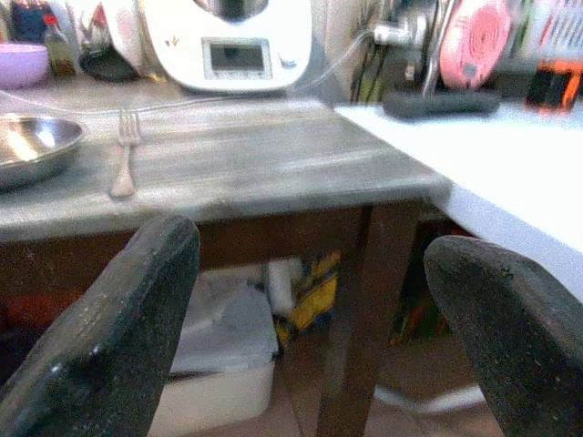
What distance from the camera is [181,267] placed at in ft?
0.280

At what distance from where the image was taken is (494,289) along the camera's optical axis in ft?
0.250

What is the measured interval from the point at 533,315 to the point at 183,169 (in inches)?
14.00

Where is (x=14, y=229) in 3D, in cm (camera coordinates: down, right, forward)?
(0.8, -21.0, 27.7)

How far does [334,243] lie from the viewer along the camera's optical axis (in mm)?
379

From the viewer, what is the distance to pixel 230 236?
1.091 ft

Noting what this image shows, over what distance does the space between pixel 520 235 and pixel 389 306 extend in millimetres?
196

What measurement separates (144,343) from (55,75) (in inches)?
35.53

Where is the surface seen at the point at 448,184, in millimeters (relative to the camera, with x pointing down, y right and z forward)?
(-36, 161, 386)

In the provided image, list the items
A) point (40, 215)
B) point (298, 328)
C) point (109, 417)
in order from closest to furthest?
point (109, 417), point (40, 215), point (298, 328)

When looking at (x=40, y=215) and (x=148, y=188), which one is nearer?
(x=40, y=215)

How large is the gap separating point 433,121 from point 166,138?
0.429 metres

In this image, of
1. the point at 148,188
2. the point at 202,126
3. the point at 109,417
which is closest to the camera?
the point at 109,417

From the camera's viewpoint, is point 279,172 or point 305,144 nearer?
point 279,172

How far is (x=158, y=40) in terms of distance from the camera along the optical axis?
0.631m

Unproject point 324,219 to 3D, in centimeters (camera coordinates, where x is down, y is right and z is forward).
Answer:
(0.1, 2.9, 35.7)

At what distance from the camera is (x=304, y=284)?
3.165ft

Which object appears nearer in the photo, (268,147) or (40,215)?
(40,215)

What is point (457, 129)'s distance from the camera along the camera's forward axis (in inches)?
23.14

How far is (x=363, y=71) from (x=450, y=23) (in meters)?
0.284

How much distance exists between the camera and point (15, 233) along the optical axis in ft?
0.911

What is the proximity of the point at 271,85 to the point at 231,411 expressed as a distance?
2.427ft

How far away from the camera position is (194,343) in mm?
756
